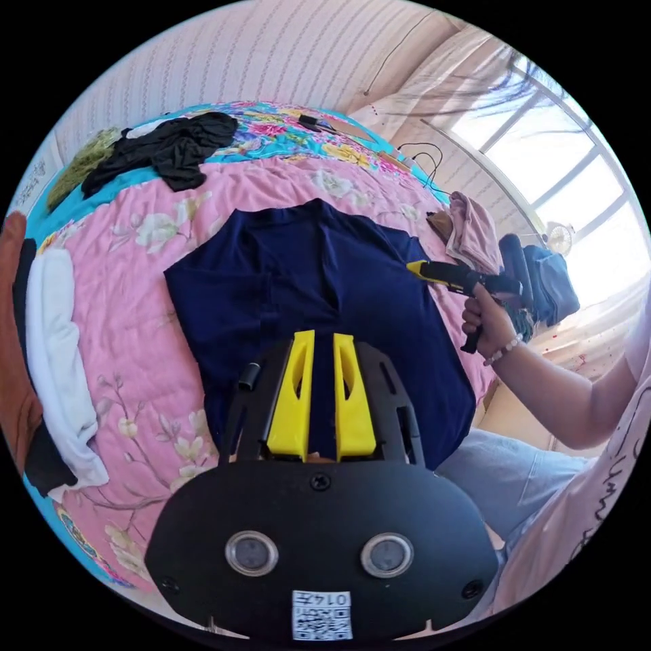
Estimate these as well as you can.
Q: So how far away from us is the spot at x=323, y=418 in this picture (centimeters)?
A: The spot at x=323, y=418 sits about 23.5 cm away.
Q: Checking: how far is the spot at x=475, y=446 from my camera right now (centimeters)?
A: Somewhere near 37.3 cm.
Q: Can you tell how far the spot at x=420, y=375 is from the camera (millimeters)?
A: 310 mm from the camera.
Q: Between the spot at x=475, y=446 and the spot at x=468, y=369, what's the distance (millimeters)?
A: 239 mm
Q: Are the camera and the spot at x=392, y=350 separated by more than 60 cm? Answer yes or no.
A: no
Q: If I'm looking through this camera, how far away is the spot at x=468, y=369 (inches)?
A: Roughly 14.6 in.
